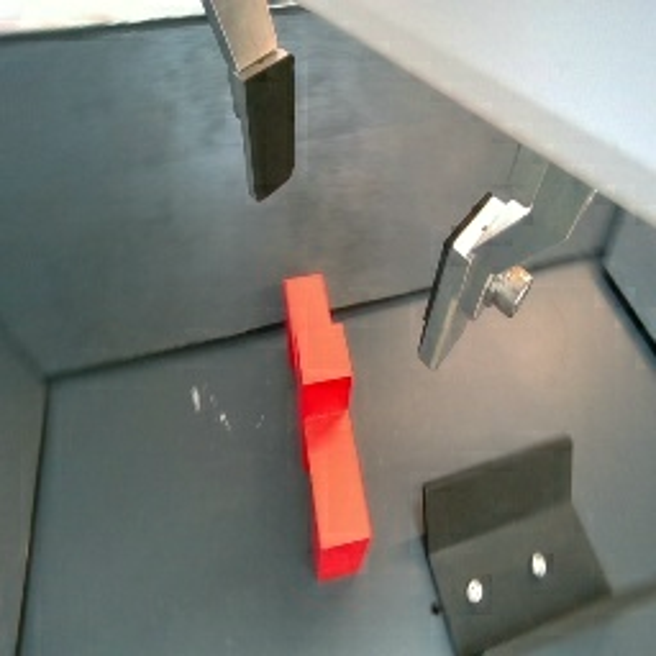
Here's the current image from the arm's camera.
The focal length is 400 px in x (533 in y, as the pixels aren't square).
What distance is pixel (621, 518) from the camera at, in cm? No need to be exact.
31

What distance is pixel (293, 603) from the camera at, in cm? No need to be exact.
27

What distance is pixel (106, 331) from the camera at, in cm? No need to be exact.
34

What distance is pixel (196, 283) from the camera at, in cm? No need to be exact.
35

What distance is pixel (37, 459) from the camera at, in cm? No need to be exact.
30

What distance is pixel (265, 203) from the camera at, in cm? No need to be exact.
36

